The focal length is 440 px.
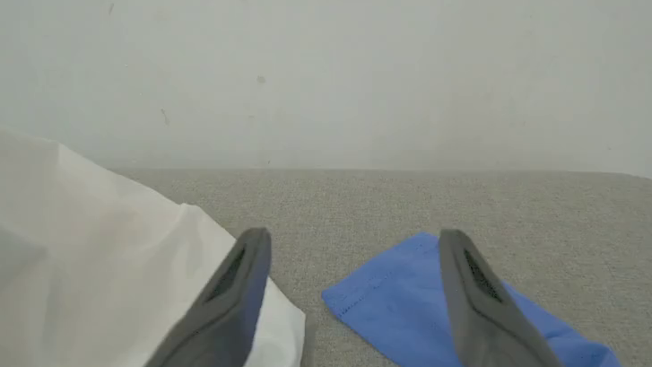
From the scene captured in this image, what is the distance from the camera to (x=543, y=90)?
50.8cm

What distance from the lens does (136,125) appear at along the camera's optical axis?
573 mm

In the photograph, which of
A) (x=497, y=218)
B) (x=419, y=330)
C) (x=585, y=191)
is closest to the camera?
(x=419, y=330)

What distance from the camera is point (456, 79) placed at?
0.509 metres

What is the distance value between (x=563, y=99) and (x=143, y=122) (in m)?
0.517

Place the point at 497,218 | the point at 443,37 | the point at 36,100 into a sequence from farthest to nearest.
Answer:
the point at 36,100, the point at 443,37, the point at 497,218

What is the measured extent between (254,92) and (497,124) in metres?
0.300

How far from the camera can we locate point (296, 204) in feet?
1.194

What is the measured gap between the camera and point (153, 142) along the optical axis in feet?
1.918

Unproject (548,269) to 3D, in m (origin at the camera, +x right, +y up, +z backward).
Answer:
(0.151, -0.058, -0.290)

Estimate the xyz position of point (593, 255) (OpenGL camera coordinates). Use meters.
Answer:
(0.192, -0.052, -0.305)

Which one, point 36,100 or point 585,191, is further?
point 36,100

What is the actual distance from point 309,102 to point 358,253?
0.281 metres

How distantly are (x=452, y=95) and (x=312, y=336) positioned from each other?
0.371 metres

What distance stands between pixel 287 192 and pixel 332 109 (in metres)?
0.191

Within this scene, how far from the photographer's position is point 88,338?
230 millimetres

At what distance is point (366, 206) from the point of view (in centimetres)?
36.0

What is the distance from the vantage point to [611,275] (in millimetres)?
286

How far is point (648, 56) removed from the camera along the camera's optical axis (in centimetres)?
47.5

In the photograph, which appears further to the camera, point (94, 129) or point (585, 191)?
point (94, 129)

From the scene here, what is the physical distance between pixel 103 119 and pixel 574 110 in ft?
1.918

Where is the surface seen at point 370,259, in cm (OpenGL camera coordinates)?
(3.0, -5.0, -29.0)
